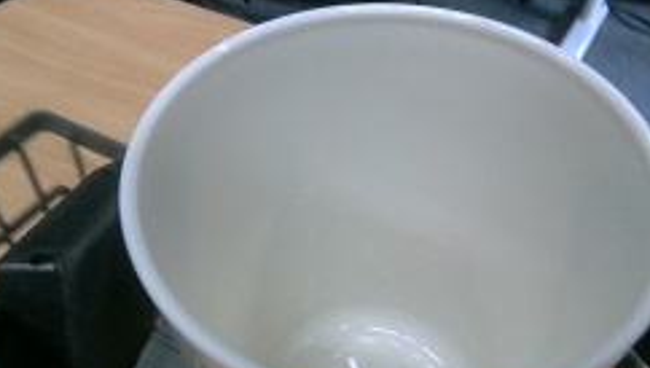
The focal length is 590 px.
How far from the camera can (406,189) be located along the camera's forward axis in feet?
0.417

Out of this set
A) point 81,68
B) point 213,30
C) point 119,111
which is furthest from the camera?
point 213,30

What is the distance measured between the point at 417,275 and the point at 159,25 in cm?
40.9

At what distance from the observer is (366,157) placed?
123 millimetres

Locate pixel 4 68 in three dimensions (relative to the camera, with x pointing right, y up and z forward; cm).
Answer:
(-24.2, 8.7, 43.3)

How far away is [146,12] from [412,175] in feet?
1.447

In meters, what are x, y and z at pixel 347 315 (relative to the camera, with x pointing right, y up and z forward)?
(0.006, -0.035, 0.155)

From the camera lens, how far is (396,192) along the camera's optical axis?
129 millimetres

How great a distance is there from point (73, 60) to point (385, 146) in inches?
15.48

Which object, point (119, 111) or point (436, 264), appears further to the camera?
point (119, 111)

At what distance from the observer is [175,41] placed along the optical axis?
46.6cm

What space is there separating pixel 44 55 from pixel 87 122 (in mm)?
101

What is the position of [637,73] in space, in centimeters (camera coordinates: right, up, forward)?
(81.7, 28.8, 151.8)

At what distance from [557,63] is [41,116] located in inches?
8.07

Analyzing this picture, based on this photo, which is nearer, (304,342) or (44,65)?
(304,342)

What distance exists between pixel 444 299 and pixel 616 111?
0.233 feet

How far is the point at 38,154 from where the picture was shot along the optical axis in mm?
366

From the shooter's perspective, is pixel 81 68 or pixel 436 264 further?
pixel 81 68

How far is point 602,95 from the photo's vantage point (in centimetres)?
8.5

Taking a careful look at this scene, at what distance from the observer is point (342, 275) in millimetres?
146

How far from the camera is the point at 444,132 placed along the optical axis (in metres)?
0.113

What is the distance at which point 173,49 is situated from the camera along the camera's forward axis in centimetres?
45.7

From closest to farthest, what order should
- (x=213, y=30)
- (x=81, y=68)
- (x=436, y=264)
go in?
1. (x=436, y=264)
2. (x=81, y=68)
3. (x=213, y=30)
